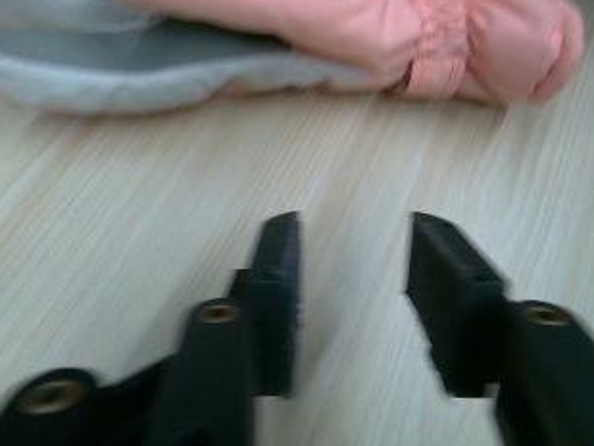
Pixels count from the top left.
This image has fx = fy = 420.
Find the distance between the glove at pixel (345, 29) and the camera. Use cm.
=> 13.8
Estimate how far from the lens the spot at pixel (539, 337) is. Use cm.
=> 6.2
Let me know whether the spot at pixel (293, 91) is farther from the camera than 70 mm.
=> Yep.
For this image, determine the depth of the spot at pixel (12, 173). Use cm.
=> 14.5
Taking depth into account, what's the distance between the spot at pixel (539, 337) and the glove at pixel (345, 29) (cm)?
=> 11.4
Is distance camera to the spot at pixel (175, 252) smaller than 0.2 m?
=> Yep.
